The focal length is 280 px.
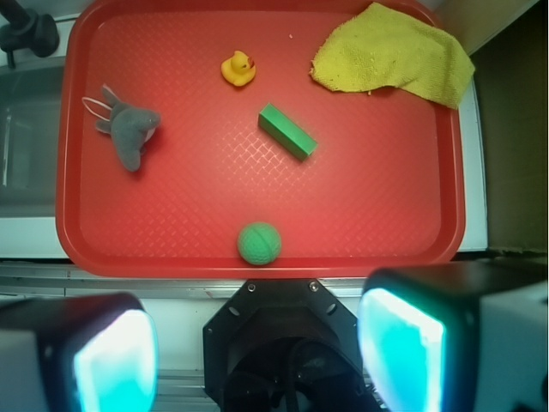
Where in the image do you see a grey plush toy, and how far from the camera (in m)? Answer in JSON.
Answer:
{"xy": [129, 132], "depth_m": 0.245}

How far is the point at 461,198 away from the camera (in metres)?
0.272

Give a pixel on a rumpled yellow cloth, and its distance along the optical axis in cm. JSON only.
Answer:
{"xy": [395, 56], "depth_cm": 26.9}

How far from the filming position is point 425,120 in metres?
0.287

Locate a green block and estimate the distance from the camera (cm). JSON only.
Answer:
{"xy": [287, 130], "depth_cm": 25.6}

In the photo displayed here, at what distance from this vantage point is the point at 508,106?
0.253 metres

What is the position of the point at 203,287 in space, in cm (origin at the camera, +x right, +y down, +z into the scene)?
(-5.7, 7.7, 28.1)

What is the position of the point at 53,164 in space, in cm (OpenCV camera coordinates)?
(-22.0, -4.9, 28.8)

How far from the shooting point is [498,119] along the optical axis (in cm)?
26.8

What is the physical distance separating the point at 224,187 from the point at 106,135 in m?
0.134

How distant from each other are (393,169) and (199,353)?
269mm

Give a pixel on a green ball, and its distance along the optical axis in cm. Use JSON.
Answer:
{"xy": [259, 242], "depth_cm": 24.6}

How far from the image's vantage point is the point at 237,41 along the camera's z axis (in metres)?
0.290

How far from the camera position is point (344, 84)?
0.283 metres

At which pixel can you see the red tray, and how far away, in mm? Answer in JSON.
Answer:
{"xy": [386, 215], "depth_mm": 282}

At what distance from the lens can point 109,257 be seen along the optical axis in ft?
0.907

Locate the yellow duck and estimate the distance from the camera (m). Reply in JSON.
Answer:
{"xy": [238, 69], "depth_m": 0.271}

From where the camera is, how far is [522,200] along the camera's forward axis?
0.244 meters

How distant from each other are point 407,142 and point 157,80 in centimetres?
26.6

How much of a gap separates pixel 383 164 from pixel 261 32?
188 mm

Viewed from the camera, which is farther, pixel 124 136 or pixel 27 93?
pixel 27 93
